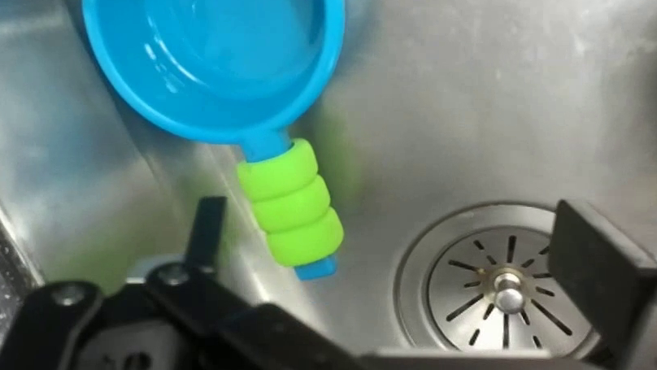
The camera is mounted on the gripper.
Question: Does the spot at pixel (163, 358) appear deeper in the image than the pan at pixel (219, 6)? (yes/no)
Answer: No

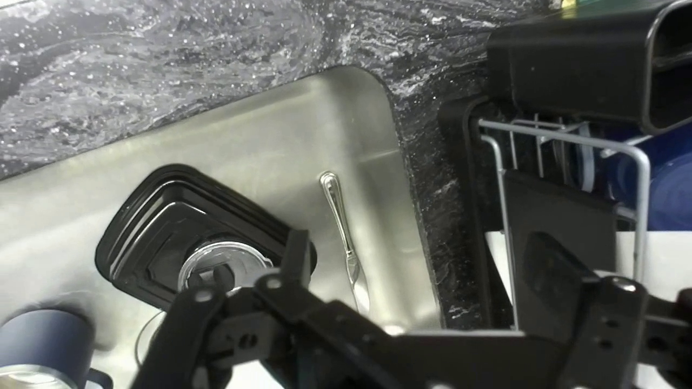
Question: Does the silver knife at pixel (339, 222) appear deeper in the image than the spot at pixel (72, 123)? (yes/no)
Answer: Yes

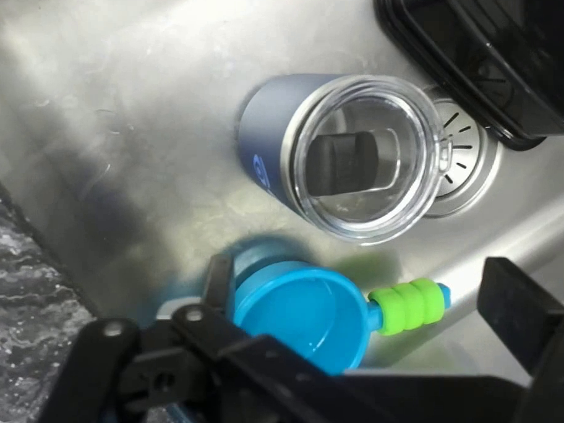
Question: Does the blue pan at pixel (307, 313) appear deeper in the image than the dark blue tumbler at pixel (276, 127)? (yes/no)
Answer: Yes

